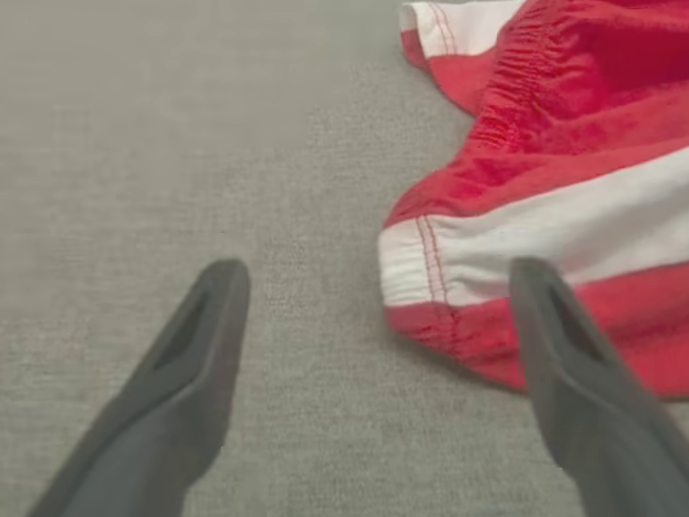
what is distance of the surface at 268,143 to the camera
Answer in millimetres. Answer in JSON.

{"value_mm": 240}

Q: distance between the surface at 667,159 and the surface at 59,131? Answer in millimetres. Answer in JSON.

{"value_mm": 205}

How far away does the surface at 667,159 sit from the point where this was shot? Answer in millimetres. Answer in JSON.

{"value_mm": 151}

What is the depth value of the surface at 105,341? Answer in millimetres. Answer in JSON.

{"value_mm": 180}

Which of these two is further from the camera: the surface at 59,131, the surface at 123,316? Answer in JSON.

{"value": "surface at 59,131"}

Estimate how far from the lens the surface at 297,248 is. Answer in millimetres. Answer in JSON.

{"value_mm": 203}

